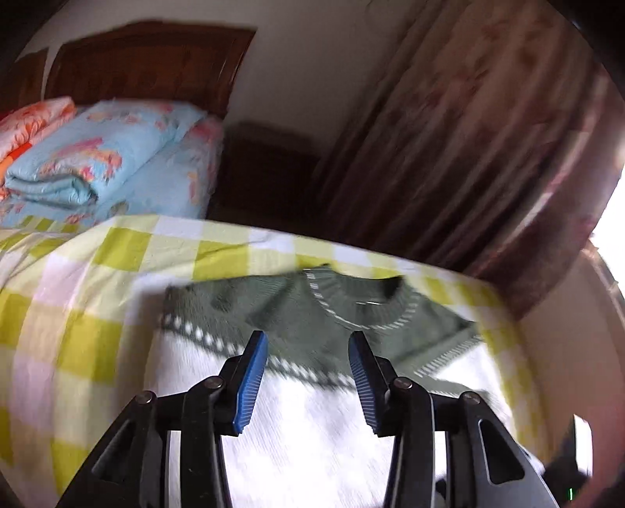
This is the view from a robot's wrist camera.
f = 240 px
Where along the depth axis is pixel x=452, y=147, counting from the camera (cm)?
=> That's 60.2 cm.
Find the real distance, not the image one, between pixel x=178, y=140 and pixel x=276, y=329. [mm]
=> Approximately 957 mm.
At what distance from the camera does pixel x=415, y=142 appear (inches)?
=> The camera is 30.2 in from pixel x=415, y=142.
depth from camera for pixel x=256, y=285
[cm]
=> Estimated at 22.2 cm.
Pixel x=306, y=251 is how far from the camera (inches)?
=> The depth is 12.1 in.
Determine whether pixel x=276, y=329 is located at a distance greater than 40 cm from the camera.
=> no
